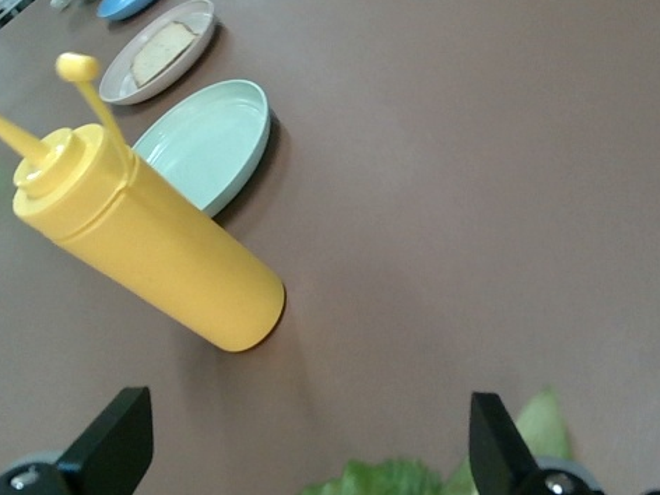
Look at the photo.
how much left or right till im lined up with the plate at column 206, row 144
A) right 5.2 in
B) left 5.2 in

B

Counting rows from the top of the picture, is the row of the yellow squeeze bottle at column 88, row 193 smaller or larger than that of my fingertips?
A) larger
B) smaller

B

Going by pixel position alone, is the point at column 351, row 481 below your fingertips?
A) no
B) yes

B

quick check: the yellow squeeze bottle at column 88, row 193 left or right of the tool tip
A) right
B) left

B

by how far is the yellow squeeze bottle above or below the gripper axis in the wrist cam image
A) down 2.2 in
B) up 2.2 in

B

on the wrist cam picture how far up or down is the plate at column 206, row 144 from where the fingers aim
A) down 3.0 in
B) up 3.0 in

B

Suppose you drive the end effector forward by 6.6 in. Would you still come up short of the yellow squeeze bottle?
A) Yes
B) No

B

